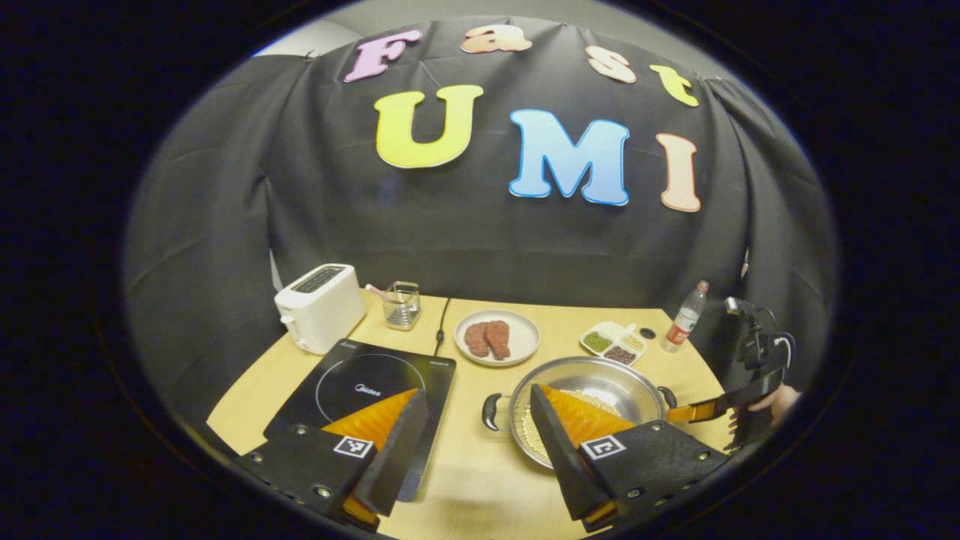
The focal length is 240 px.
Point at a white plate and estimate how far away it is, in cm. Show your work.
Position in the image: (525, 332)
Endpoints: (454, 337), (539, 337)
Size in the image = 539 − 454 = 85 px
Real size ≈ 22.3 cm
Depth = focal length × real size ÷ size in the image = 240 × 22.3 ÷ 85 = 63.0 cm
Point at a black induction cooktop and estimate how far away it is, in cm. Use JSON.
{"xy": [364, 372], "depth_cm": 41.6}
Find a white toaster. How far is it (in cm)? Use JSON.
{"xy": [321, 306], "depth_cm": 46.8}
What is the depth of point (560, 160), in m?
0.60
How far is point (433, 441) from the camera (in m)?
0.29
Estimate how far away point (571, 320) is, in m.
0.70
